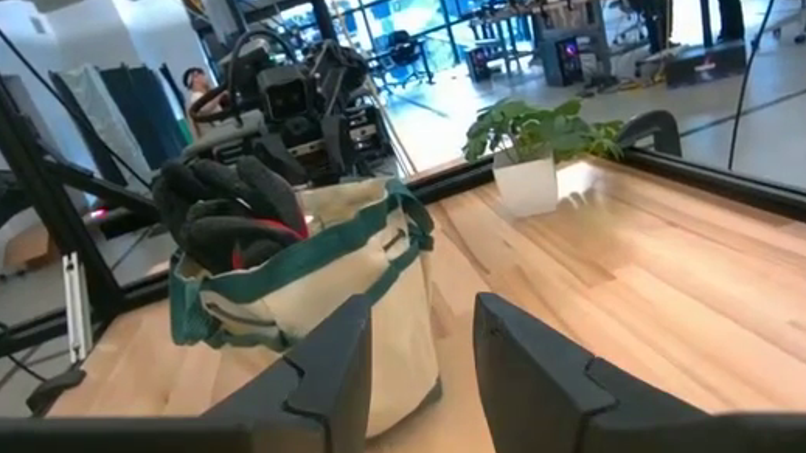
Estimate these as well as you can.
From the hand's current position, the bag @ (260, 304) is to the left.
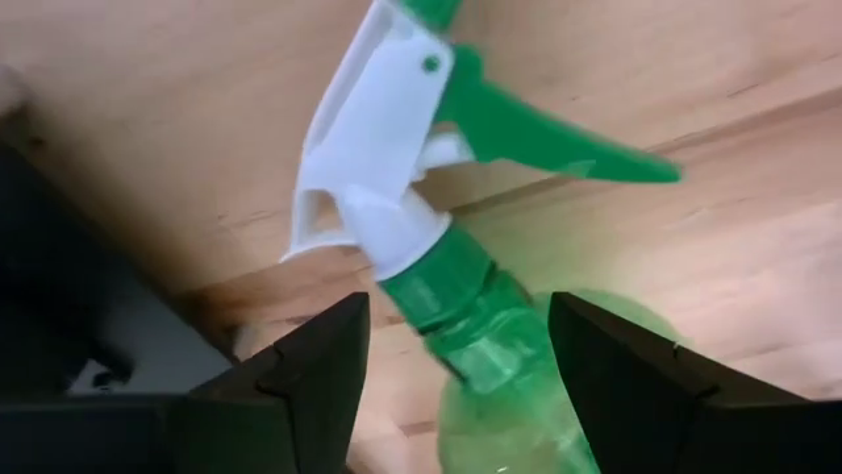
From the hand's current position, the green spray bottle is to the left.
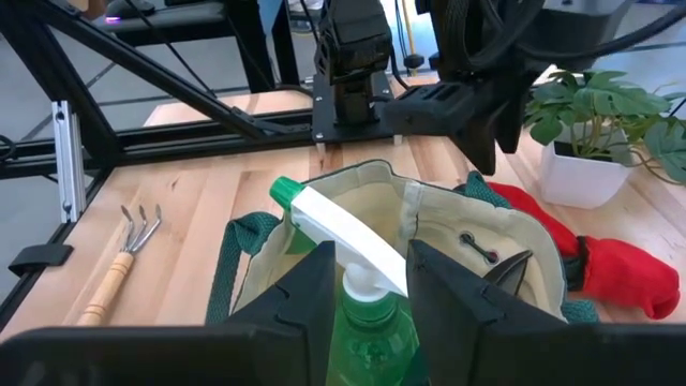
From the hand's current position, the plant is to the right.
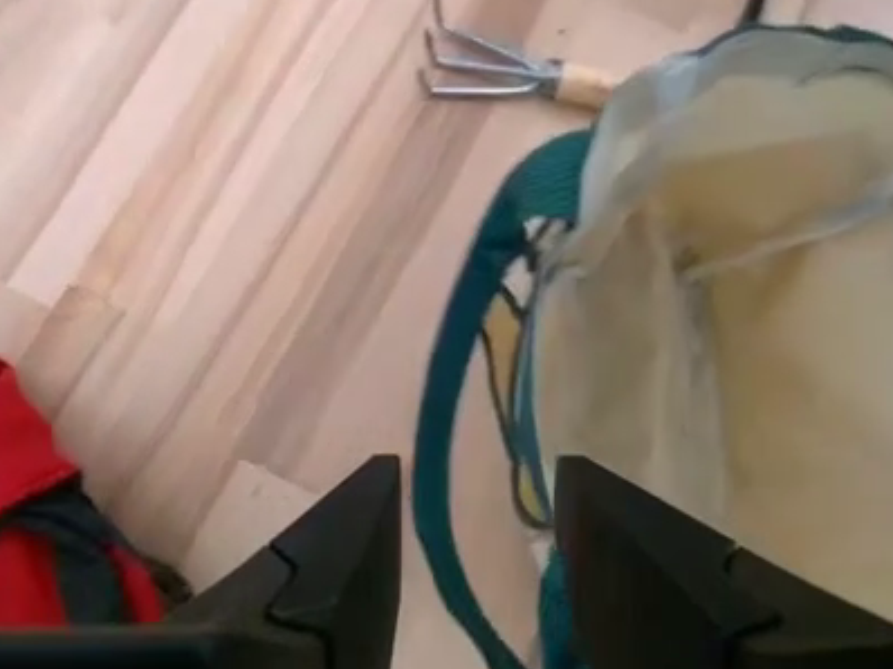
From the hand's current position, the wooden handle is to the right.
